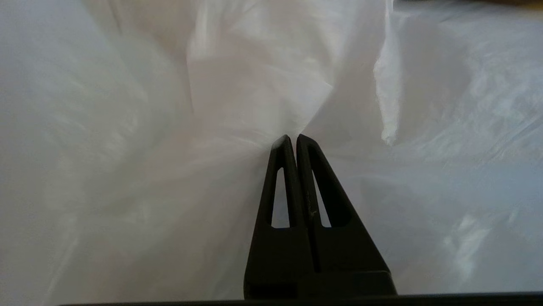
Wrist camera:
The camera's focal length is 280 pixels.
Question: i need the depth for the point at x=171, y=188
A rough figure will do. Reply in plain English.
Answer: The point at x=171, y=188 lies at roughly 14 centimetres from the camera.

